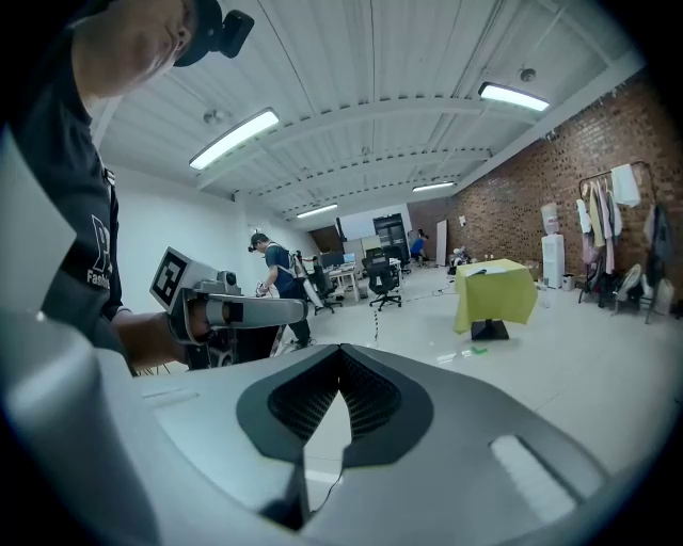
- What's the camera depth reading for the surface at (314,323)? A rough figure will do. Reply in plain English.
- The surface at (314,323) sits about 2.9m away.
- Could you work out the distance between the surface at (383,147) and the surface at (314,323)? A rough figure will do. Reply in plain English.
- Roughly 3.5m in a straight line.
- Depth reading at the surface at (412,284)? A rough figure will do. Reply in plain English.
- Roughly 4.2m.
